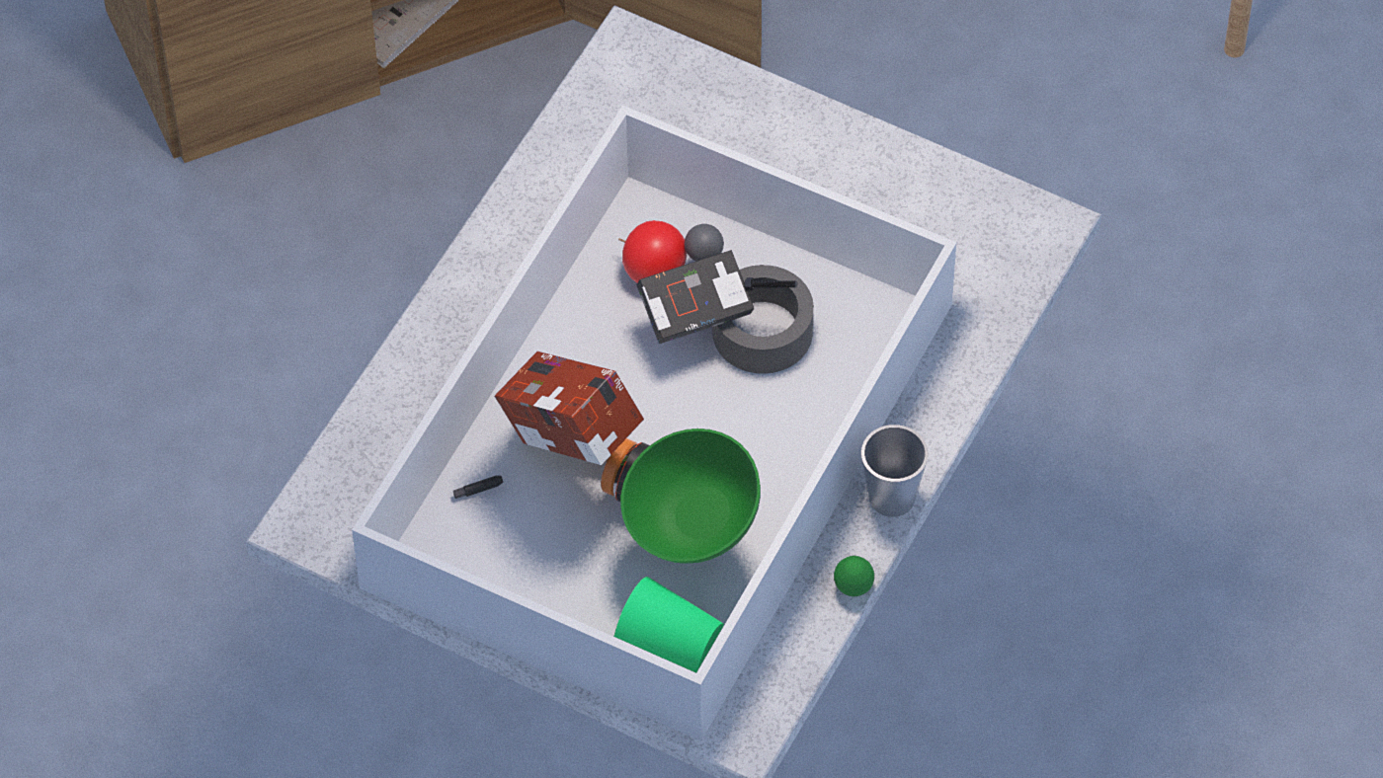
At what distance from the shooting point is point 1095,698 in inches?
225.03

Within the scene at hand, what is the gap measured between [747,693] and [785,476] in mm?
263

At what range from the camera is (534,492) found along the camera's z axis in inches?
192.45

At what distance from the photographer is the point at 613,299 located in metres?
5.019

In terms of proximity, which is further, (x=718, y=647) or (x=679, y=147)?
(x=679, y=147)

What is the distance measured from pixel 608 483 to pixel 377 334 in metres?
1.226

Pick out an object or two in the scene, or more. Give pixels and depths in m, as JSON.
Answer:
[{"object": "bolt", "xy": [768, 283], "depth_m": 4.923}]

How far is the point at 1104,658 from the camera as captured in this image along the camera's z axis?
574.6 centimetres

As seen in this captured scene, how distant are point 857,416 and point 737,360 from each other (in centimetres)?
20.4

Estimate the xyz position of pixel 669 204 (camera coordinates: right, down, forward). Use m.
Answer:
(-0.024, -0.203, 5.086)

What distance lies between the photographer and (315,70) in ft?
20.058

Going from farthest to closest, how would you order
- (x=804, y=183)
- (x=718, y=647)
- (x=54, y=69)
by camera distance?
(x=54, y=69) > (x=804, y=183) > (x=718, y=647)

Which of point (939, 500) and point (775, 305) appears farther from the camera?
point (939, 500)

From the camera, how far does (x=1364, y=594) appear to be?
579.2 cm

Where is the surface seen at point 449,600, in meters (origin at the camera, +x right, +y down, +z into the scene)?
(-0.248, 0.218, 4.750)

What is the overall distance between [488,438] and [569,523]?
13.7 centimetres

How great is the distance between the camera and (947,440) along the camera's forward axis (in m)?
4.922

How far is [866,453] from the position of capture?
482.7cm
